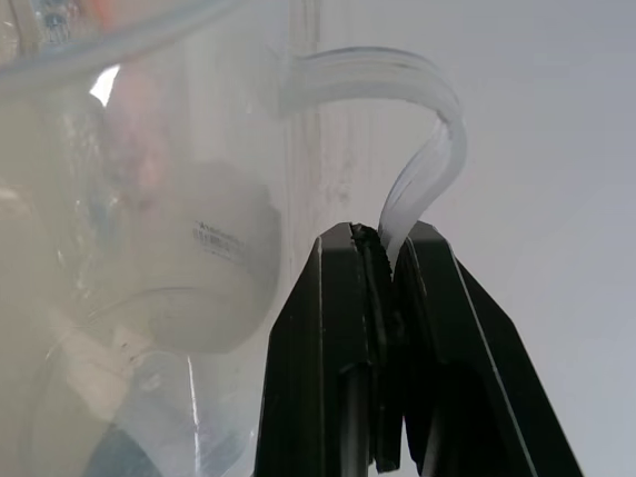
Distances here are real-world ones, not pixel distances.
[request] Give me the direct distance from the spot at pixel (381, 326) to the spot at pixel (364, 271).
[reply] Approximately 1.0 centimetres.
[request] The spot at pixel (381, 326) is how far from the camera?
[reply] Approximately 6.2 centimetres.
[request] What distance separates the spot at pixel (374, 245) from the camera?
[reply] Approximately 7.4 centimetres.
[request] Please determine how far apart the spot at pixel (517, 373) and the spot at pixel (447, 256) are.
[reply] Approximately 2.0 centimetres.
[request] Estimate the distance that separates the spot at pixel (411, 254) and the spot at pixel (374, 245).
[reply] Approximately 0.8 centimetres.
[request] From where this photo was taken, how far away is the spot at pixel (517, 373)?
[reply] Approximately 5.7 centimetres.
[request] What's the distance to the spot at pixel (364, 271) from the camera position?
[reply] Approximately 6.9 centimetres.
